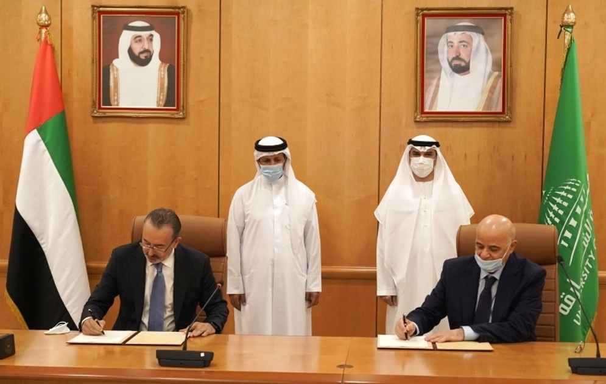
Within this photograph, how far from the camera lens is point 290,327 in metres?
4.56

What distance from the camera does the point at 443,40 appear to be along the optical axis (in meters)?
5.05

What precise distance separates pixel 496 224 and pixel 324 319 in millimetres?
2107

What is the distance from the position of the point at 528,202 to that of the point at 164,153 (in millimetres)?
2424

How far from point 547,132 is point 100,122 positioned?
295 cm

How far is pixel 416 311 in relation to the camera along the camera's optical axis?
3.43 m

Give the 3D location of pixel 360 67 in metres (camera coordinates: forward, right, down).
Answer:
(5.12, 0.38, -0.81)

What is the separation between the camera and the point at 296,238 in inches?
180

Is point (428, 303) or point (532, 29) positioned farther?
point (532, 29)

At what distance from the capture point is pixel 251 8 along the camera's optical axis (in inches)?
203

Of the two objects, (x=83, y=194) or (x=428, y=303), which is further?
(x=83, y=194)

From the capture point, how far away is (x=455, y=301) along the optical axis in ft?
11.3

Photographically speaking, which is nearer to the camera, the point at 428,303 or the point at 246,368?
the point at 246,368

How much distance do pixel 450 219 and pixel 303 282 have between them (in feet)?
3.09

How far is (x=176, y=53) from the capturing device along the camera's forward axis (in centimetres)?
519

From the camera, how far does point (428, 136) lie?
504 cm

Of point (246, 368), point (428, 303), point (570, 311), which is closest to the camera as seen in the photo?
point (246, 368)

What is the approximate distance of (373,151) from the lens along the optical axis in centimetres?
514

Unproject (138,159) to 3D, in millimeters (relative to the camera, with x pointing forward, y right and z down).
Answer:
(5266, -1109, -218)

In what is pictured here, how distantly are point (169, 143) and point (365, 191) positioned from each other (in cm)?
136

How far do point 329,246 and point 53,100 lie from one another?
202 centimetres

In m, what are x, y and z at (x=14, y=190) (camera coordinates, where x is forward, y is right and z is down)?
(5.31, -1.96, -0.01)

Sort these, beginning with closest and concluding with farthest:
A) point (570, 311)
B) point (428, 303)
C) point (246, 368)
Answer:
point (246, 368)
point (428, 303)
point (570, 311)
